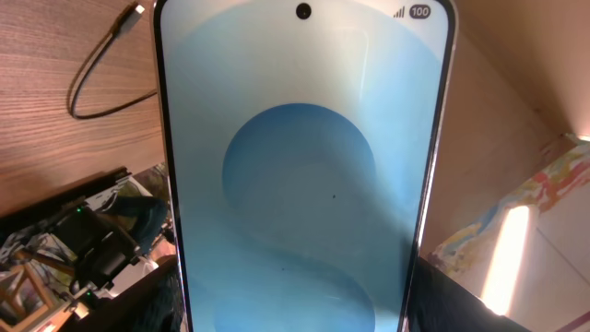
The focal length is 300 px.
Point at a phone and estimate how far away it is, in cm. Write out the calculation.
Location: (301, 82)
Opposite edges: (168, 166), (433, 166)
Size in the image = 433 - 168 = 265 px
Physical size ≈ 7.3 cm
Depth = focal length * physical size / size in the image = 300 * 7.3 / 265 = 8.3 cm
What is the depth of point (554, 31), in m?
0.540
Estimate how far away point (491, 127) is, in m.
0.839
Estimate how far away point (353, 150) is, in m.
0.080
